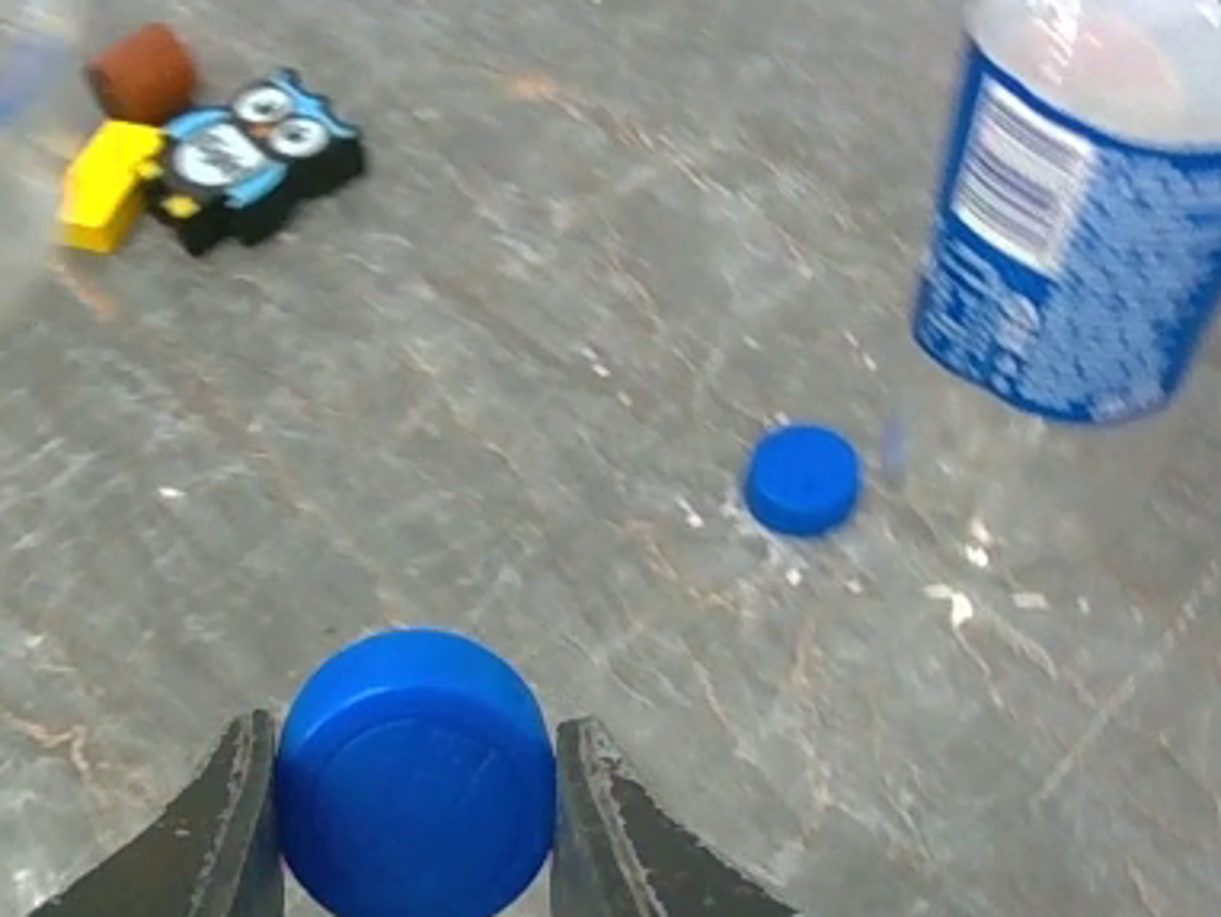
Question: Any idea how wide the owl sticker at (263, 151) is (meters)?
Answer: 0.069 m, roughly.

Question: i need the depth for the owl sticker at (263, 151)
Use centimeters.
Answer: Roughly 45.6 cm from the viewpoint.

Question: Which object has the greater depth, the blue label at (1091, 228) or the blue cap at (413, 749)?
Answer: The blue label is further.

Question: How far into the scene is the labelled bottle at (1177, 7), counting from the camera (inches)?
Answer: It's roughly 8.6 in from the lens.

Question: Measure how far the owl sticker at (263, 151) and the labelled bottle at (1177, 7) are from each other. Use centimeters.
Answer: Roughly 30.0 cm.

